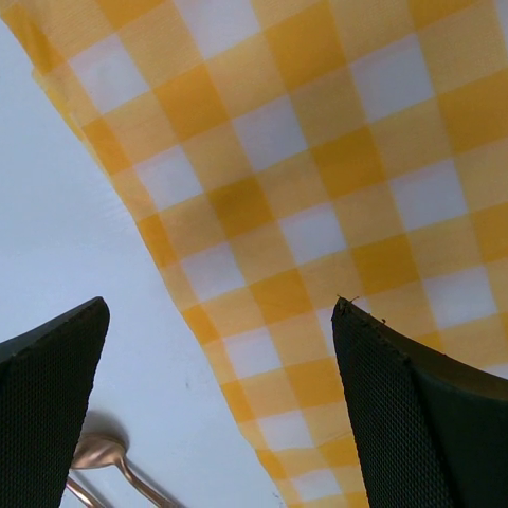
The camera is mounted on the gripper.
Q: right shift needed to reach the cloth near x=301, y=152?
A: Yes
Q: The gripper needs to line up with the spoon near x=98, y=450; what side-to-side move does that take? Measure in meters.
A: Left by 0.084 meters
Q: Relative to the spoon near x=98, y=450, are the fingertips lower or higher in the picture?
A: Higher
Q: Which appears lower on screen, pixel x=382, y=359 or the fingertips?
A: Pixel x=382, y=359
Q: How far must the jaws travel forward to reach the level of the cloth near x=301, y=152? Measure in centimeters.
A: 6.7 centimeters
